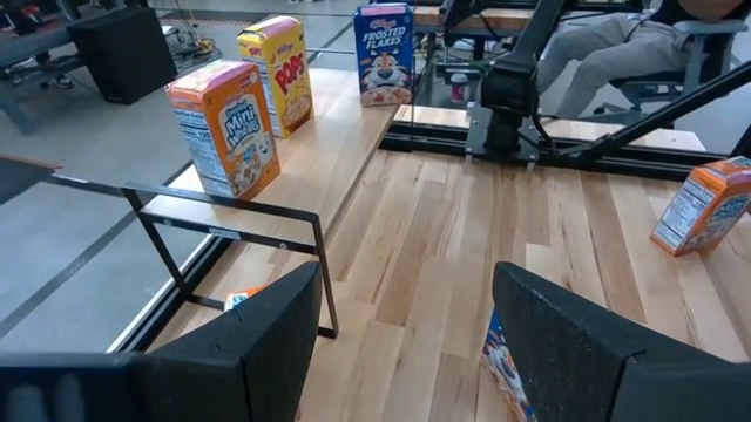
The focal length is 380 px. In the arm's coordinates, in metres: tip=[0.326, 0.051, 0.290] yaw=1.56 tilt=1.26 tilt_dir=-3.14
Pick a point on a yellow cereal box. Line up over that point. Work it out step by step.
Yellow cereal box: at (272, 40)
Going straight down, the gripper lands: below the image
Error right in the image ≈ -0.127 m
Error up in the image ≈ 0.373 m
Image right, in the arm's axes = (cos(yaw), sin(yaw)) = (cos(1.56), sin(1.56)) = (0.011, 1.000)
Image up, in the arm's axes = (-sin(yaw), cos(yaw)) = (-1.000, 0.011)
Move = error right × image right + error up × image up = -0.127 × (0.011, 1.000) + 0.373 × (-1.000, 0.011) = (-0.374, -0.123) m
Goal = tip + move = (0.326, 0.051) + (-0.374, -0.123) = (-0.048, -0.072) m
Length of the move = √((-0.374)² + (-0.123)²) = 0.394 m
Lined up before moving (within 0.02 m)? 0.394 ≥ 0.02, so no
